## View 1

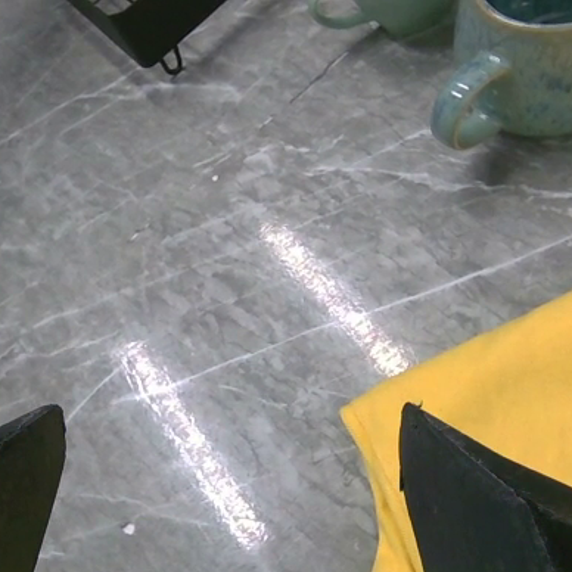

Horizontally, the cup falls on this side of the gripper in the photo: right
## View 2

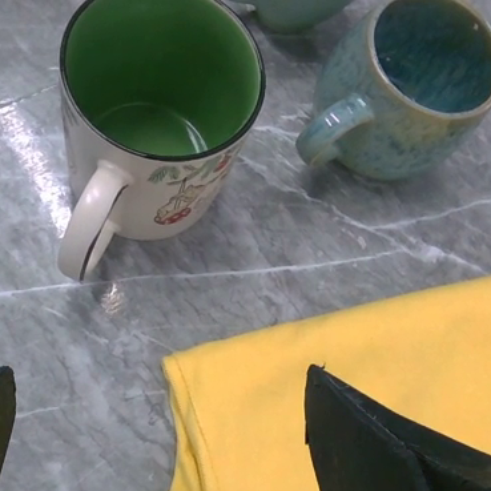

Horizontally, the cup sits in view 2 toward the left.
